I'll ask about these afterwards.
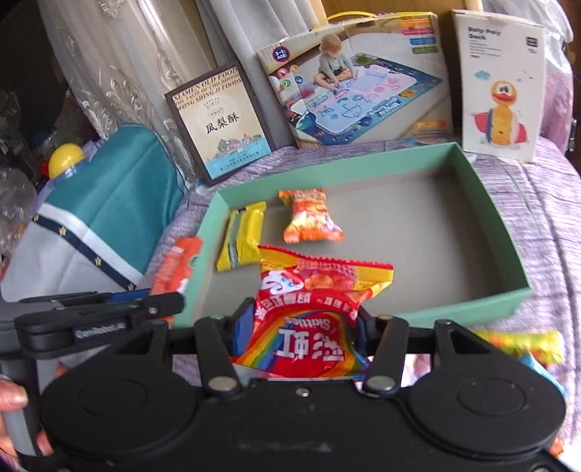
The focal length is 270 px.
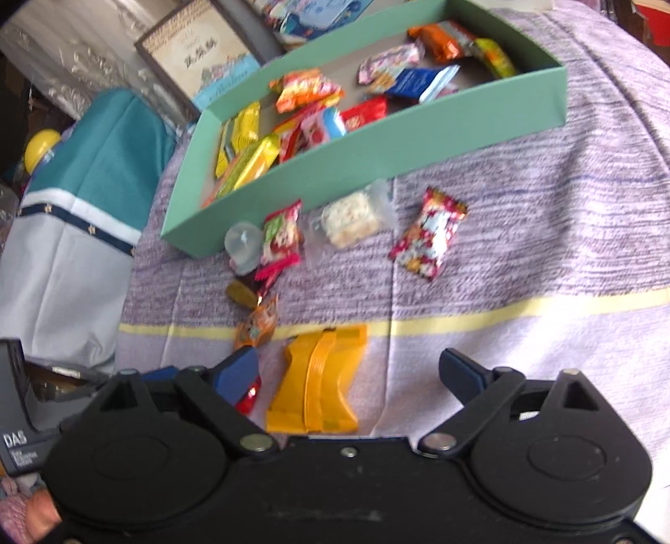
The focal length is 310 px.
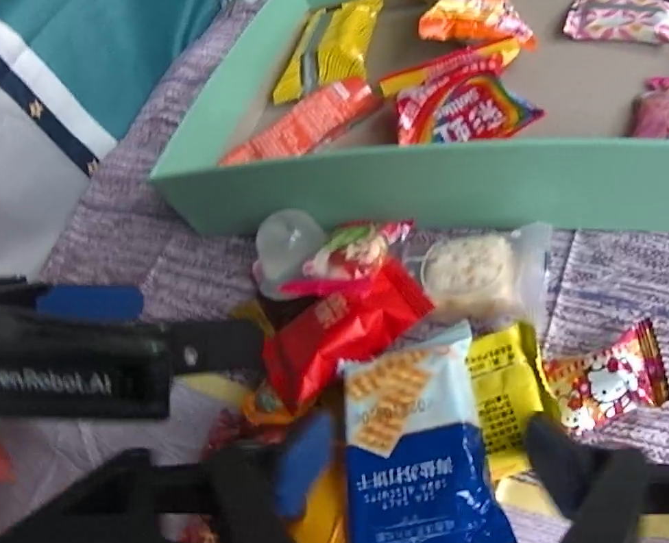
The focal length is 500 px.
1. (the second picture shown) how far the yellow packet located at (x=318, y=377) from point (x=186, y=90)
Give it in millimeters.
Around 561 millimeters.
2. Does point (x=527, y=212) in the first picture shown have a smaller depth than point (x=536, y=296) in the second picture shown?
Nope.
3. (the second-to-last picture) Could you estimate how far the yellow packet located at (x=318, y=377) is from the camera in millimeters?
Around 171 millimeters.
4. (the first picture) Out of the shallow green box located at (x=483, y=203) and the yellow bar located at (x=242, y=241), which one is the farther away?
The yellow bar.
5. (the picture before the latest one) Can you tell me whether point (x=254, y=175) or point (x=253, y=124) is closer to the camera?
Point (x=254, y=175).
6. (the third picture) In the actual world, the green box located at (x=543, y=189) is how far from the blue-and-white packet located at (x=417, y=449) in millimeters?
Around 119 millimeters.
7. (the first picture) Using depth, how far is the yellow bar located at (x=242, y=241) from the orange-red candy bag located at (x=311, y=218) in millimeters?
Around 111 millimeters.
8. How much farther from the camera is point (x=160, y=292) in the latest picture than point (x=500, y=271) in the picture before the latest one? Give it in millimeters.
130 millimeters.
